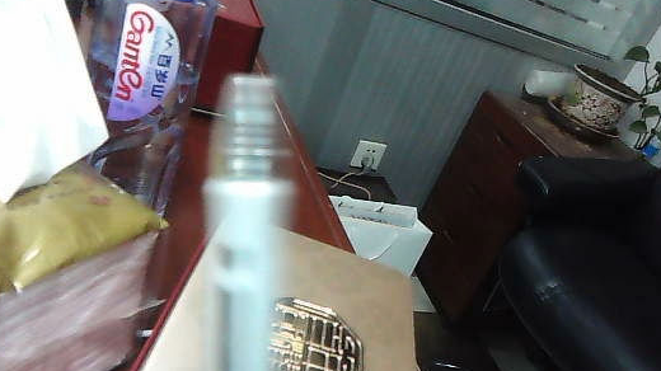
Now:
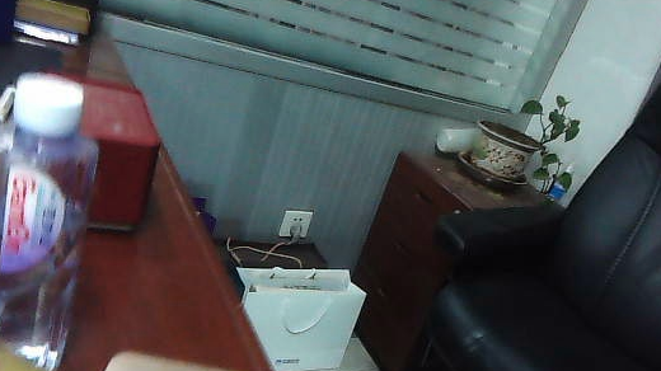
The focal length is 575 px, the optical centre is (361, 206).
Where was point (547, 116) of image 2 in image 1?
[653, 65]
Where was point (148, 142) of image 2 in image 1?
[251, 23]
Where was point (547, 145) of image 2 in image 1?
[648, 97]
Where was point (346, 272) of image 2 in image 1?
[413, 210]
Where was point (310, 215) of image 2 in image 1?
[384, 147]
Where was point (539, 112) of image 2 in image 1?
[645, 60]
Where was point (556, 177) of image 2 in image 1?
[654, 131]
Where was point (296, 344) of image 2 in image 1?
hidden
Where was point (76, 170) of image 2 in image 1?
[195, 19]
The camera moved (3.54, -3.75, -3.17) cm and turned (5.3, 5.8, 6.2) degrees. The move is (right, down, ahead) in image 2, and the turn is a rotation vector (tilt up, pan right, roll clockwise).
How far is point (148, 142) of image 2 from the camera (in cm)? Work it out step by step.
In image 1: (251, 23)
Lens distortion: small
With the camera's turn undone = (251, 23) rotated by (-5.3, -5.8, -6.2) degrees = (176, 92)
Disparity in y = 92 - 142 = -50 px
Pixels from centre = 92 - 206 = -114 px
Depth = (focal length * move down - pixels from centre * move ahead) / disparity = (575 * (-3.75) - (-114) * (-3.17)) / (-50) = (-2156.25 - 361.38) / (-50) = -2517.63 / (-50) = 50.4 cm
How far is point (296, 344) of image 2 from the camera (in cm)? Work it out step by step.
In image 1: hidden, so can't triangulate
Depth by eye ≈ 152.0 cm
